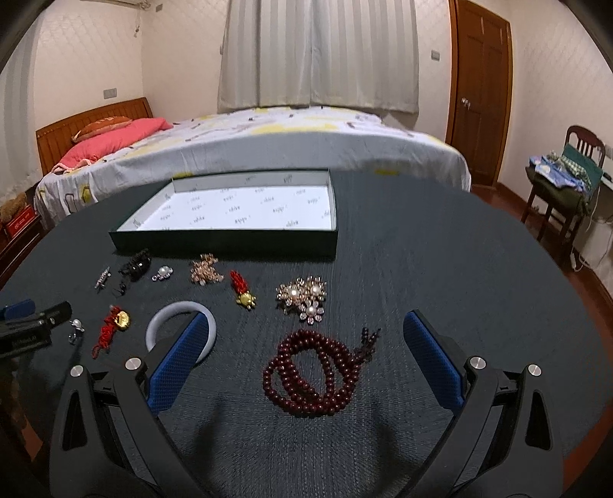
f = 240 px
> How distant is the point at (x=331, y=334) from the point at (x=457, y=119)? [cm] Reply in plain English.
The straight-line distance between the point at (x=457, y=119) and the point at (x=331, y=334) is 234.5 cm.
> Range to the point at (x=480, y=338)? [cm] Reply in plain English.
The depth at the point at (x=480, y=338) is 16.4 cm.
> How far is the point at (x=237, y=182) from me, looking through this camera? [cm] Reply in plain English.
The point at (x=237, y=182) is at a depth of 43.2 cm.
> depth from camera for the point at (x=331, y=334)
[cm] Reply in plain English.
The photo places the point at (x=331, y=334) at a depth of 18.4 cm.
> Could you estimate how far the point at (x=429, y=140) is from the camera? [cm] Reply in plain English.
The depth of the point at (x=429, y=140) is 61.2 cm.
